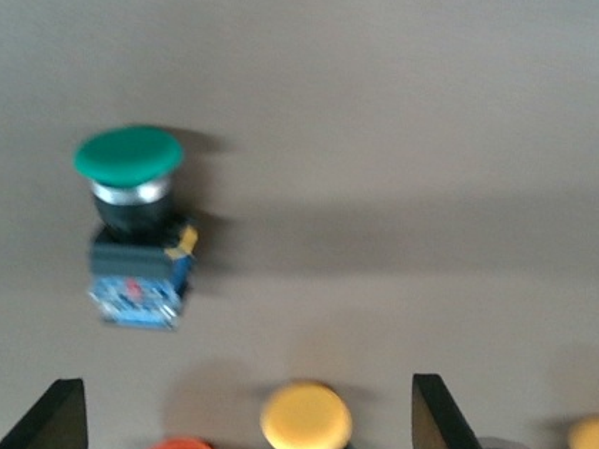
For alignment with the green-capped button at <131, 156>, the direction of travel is left.
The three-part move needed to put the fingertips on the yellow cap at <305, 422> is 1.9 cm right, 5.5 cm down and 8.1 cm forward.
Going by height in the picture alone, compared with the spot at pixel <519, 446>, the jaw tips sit higher.
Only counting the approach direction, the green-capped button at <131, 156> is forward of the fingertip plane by 4.7 cm.
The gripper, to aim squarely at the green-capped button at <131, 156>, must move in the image up.
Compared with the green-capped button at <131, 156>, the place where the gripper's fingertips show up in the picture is lower.
